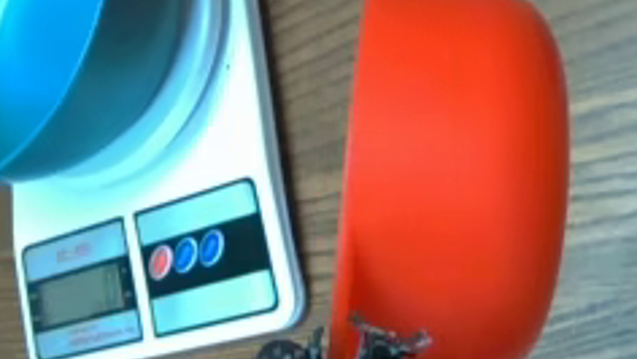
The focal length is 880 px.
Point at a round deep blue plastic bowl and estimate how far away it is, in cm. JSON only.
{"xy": [14, 1], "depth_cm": 42.9}
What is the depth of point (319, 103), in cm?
38.0
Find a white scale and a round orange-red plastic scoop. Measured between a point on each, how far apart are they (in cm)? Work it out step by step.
White scale: at (152, 233), depth ≈ 38.5 cm
Round orange-red plastic scoop: at (457, 122), depth ≈ 10.5 cm
Gap across the image ≈ 12.0 cm
Depth gap = 38.5 − 10.5 = 28.0 cm
Total distance = √(gap across the image² + depth gap²) = √(12.0² + 28.0²) = 30.5 cm
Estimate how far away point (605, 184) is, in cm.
31.2
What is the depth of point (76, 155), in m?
0.355
